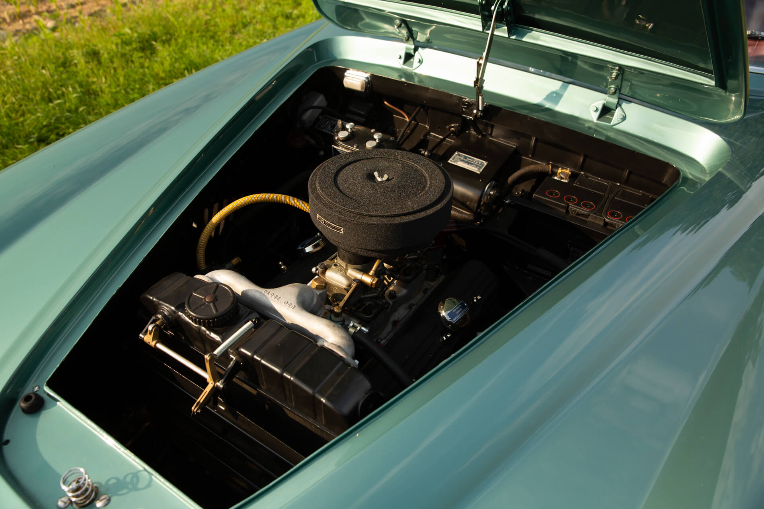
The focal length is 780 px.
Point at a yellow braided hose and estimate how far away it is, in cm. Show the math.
Pixel: (236, 207)
Edges: (196, 243), (291, 196)
Apparent size = √((291 - 196)² + (243 - 196)²) = 106 px
True size ≈ 21.9 cm
Depth = focal length × true size / apparent size = 780 × 21.9 / 106 = 161.2 cm
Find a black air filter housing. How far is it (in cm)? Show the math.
Pixel: (380, 202)
Edges: (309, 201), (450, 202)
Apparent size = √((450 - 309)² + (202 - 201)²) = 141 px
True size ≈ 25.8 cm
Depth = focal length × true size / apparent size = 780 × 25.8 / 141 = 142.7 cm
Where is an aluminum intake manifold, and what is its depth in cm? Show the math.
Pixel: (291, 310)
Edges: (213, 270), (353, 345)
Apparent size = √((353 - 213)² + (345 - 270)²) = 159 px
True size ≈ 29.5 cm
Depth = focal length × true size / apparent size = 780 × 29.5 / 159 = 144.7 cm
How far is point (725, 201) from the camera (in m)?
1.488
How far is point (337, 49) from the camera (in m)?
2.038
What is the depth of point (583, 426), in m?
1.175
